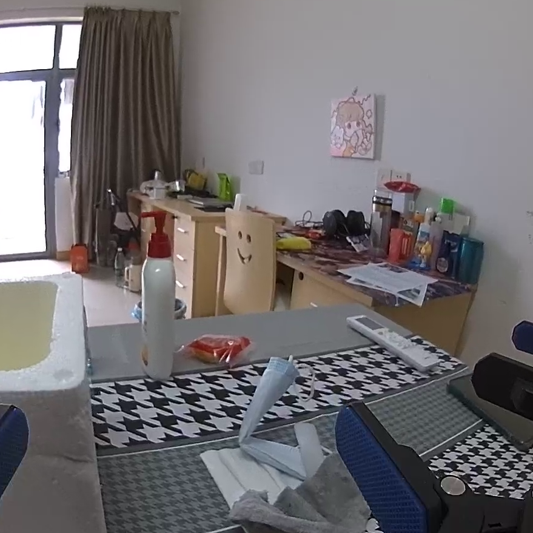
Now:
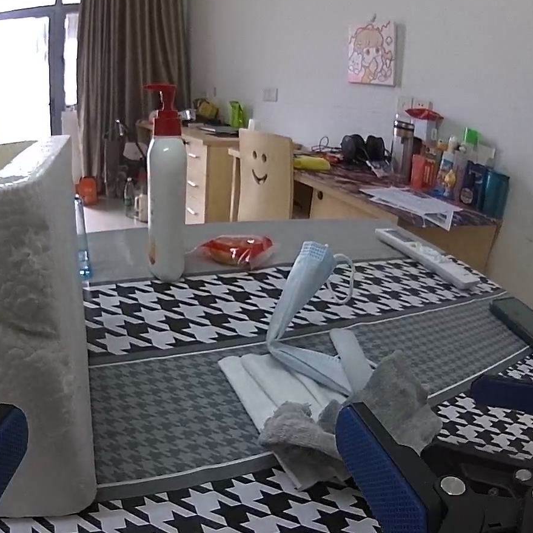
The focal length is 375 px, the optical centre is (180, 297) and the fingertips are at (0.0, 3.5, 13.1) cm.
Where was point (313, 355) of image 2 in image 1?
[278, 447]
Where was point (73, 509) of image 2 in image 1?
out of view
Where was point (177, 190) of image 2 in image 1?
[166, 304]
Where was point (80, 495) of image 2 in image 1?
out of view
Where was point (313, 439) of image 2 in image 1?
[266, 518]
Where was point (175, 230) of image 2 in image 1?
[165, 336]
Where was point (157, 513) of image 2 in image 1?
out of view
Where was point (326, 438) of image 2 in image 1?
[276, 517]
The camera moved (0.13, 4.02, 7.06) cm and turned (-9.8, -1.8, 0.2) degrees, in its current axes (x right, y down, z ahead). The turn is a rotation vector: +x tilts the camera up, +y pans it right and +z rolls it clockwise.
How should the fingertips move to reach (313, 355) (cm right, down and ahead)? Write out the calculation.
In image 1: (278, 447)
Lens distortion: too large to triangulate
Estimated depth ~ 27.0 cm
Right of the camera ~ 10.1 cm
Down from the camera ~ 4.4 cm
From the fingertips = (right, down, depth) - fingertips = (10.1, 4.4, 27.0) - (0.0, 3.5, 13.1) = (10.1, 0.9, 13.9) cm
Is that point where the fingertips would close? no
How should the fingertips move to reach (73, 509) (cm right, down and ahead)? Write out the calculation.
In image 1: out of view, so can't triangulate
Estimated depth ~ 16.1 cm
Right of the camera ~ -5.4 cm
Down from the camera ~ 10.7 cm
From the fingertips = (right, down, depth) - fingertips = (-5.4, 10.7, 16.1) - (0.0, 3.5, 13.1) = (-5.4, 7.2, 3.0) cm
Is that point where the fingertips would close? no
